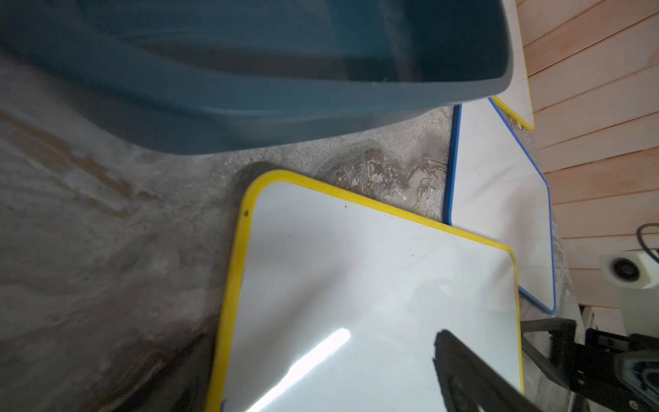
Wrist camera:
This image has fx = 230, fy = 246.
What's the distance from my viewpoint to the spot at <223, 307> (mm)? Return JSON.
Answer:
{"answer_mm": 100}
How far away does the spot at <296, 168> sit from the point where this was shot (mm)? Return JSON.
Answer:
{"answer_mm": 132}
Distance of the spot at <524, 311> from camera < 550 mm? Return JSON.
Answer:
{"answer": true}
How far does the camera sit from the spot at <440, 193> (mm)? Return JSON.
Answer:
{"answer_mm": 212}
